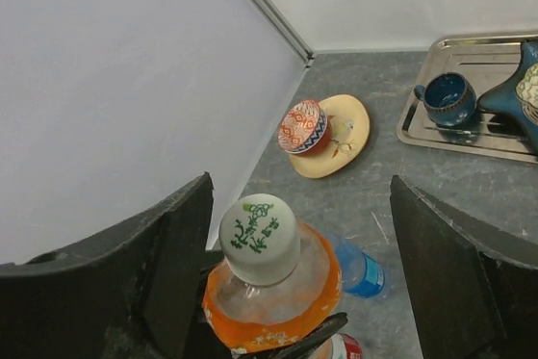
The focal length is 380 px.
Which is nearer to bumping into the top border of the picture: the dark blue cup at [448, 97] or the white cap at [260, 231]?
the dark blue cup

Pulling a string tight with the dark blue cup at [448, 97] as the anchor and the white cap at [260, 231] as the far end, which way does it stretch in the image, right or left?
left

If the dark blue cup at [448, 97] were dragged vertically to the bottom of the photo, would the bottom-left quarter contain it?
no

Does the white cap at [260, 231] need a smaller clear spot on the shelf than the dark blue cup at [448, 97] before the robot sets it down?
yes

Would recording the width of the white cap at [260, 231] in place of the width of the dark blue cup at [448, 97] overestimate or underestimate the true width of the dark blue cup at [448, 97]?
underestimate

